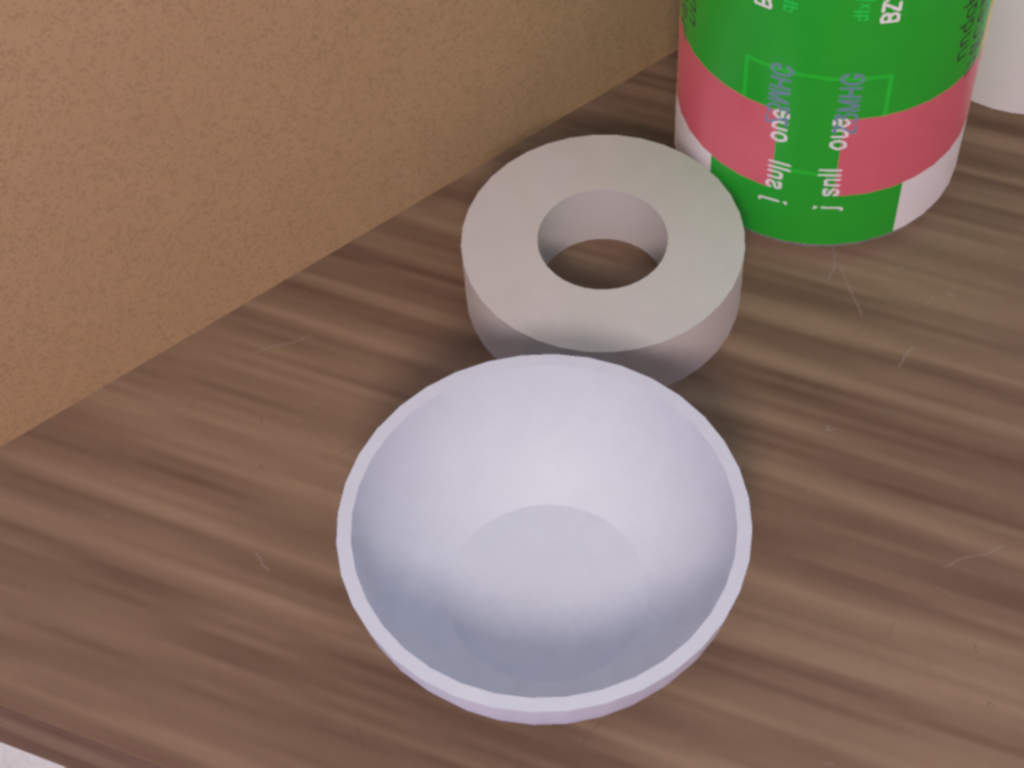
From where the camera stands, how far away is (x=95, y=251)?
0.40 m

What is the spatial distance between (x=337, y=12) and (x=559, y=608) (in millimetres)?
143

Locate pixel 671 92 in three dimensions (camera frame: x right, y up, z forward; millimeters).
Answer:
(44, 80, 487)

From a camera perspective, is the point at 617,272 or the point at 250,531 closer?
the point at 250,531

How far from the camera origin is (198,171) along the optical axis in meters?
0.41

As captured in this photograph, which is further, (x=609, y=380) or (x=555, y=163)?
(x=555, y=163)

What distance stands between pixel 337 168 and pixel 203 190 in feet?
0.13

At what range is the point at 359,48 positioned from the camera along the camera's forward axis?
0.41 m

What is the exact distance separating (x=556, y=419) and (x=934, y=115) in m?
0.12

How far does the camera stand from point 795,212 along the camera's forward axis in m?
0.44

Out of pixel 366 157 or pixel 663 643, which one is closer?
pixel 663 643

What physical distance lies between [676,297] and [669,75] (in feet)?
0.31

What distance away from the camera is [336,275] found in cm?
45.4

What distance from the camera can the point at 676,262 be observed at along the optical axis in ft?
1.40

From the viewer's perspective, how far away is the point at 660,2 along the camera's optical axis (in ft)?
1.56

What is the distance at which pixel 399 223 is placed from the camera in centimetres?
46.4

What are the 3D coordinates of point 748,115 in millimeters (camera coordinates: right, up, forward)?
(56, 64, 420)
